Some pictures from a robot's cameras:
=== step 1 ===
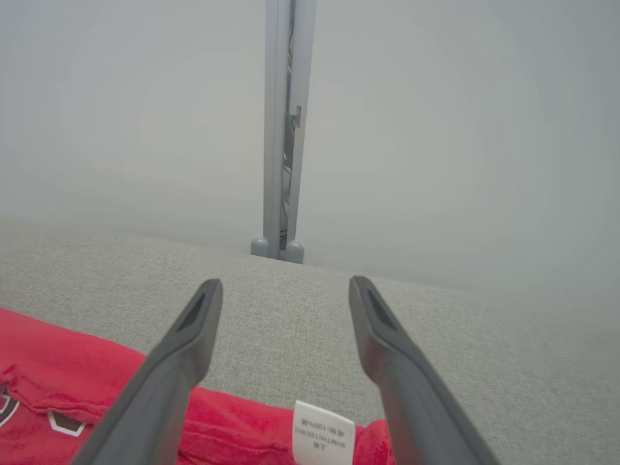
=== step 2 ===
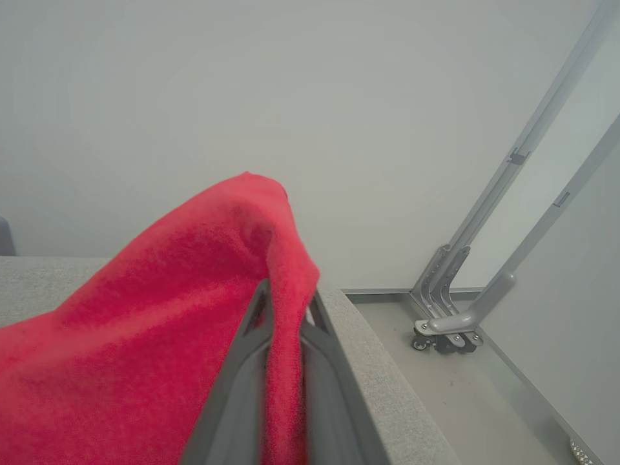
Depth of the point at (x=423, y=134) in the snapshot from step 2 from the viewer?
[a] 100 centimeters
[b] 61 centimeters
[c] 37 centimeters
[b] 61 centimeters
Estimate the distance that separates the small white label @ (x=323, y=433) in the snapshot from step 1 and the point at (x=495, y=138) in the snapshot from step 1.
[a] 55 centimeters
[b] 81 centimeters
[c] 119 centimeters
[a] 55 centimeters
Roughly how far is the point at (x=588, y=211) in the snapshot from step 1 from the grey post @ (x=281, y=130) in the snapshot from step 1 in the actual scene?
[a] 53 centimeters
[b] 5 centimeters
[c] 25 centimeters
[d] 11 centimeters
[a] 53 centimeters
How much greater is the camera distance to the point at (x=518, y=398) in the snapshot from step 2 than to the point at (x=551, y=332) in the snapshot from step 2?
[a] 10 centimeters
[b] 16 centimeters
[a] 10 centimeters
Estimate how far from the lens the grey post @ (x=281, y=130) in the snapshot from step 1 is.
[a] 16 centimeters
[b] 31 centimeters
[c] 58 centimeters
[c] 58 centimeters
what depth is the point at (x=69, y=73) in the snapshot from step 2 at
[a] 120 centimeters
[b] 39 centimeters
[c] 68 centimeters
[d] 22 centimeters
[b] 39 centimeters
